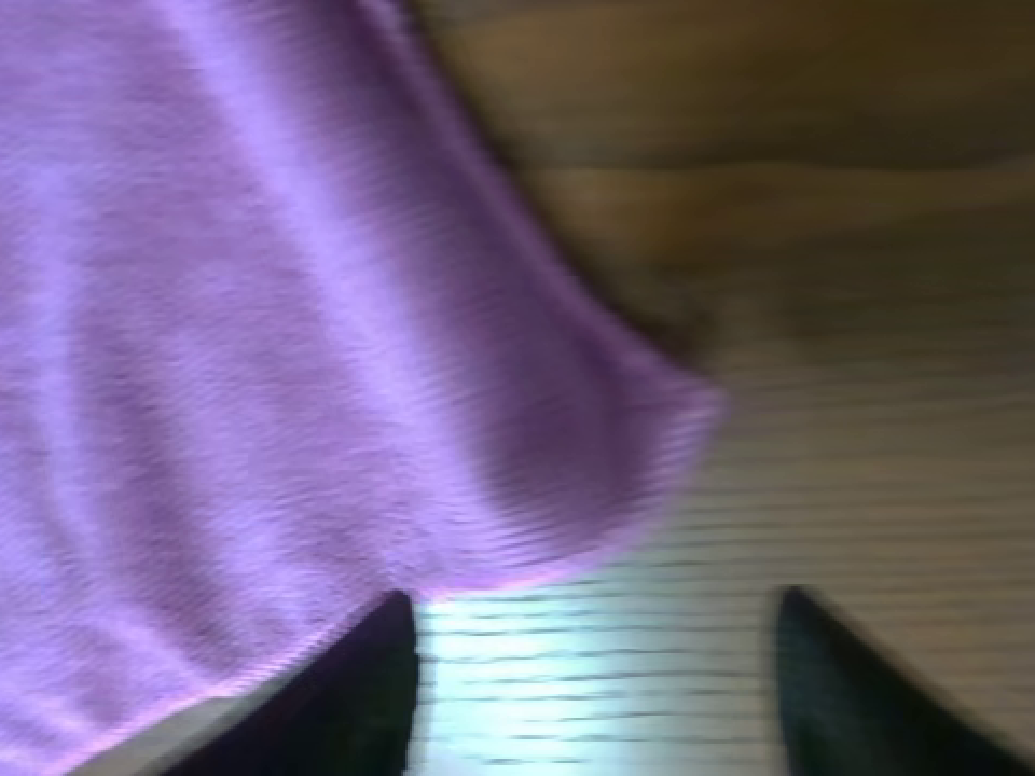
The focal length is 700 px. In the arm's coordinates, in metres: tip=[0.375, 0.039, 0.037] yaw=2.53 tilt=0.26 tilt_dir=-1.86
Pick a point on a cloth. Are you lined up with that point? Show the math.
Cloth: at (283, 399)
Where the gripper would land: (607, 514)
Error right in the image ≈ -0.067 m
Error up in the image ≈ 0.023 m
Image right, in the arm's axes = (cos(yaw), sin(yaw)) = (cos(2.53), sin(2.53)) = (-0.819, 0.574)
Image up, in the arm's axes = (-sin(yaw), cos(yaw)) = (-0.574, -0.819)
Move = error right × image right + error up × image up = -0.067 × (-0.819, 0.574) + 0.023 × (-0.574, -0.819) = (0.042, -0.057) m
Target = tip + move = (0.375, 0.039) + (0.042, -0.057) = (0.417, -0.018) m
Length of the move = √(0.042² + (-0.057)²) = 0.071 m
Lined up (within 0.02 m)? 0.071 ≥ 0.02, so no
